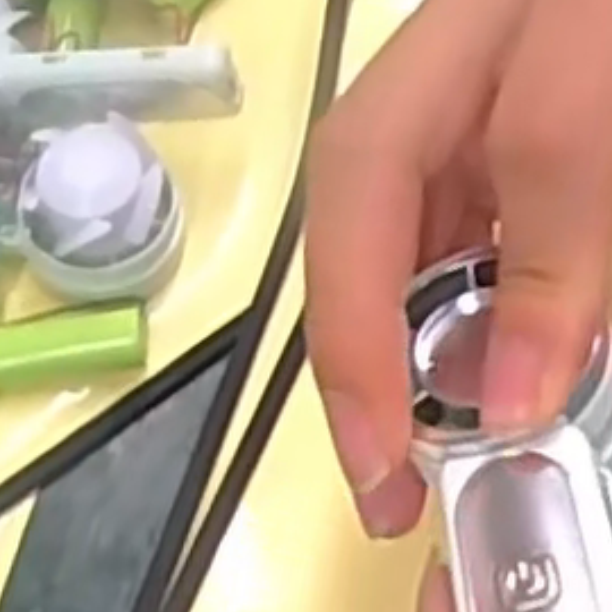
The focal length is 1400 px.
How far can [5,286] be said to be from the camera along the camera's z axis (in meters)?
0.34

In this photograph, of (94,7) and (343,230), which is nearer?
(343,230)

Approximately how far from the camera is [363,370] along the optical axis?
22.2cm

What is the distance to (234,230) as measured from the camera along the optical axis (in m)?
0.35

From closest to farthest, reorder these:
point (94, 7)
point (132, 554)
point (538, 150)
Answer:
point (538, 150) < point (132, 554) < point (94, 7)

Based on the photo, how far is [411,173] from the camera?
0.22m

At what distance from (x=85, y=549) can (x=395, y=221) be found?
0.14 m

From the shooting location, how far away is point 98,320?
32.7cm

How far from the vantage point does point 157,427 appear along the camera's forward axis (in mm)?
336

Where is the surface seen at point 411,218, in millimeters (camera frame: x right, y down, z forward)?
(17, -14, 222)

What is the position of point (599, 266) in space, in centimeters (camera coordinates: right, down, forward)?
(4.4, -0.6, 21.4)

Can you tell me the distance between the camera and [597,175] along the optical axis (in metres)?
0.21

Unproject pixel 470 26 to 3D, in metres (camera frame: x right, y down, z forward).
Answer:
(0.027, -0.046, 0.231)

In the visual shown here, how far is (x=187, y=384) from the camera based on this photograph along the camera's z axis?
1.115 ft

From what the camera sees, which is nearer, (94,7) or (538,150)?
(538,150)

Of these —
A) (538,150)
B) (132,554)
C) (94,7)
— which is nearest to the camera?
(538,150)

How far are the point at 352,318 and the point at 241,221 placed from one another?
0.13 metres

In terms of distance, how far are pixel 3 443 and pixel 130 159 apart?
73 millimetres

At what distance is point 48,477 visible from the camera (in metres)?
0.33

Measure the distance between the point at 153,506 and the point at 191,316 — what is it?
0.152 feet

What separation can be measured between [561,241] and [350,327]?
3.5 centimetres

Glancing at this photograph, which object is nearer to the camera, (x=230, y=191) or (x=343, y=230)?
(x=343, y=230)

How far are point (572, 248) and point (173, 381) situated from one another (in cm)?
14.6
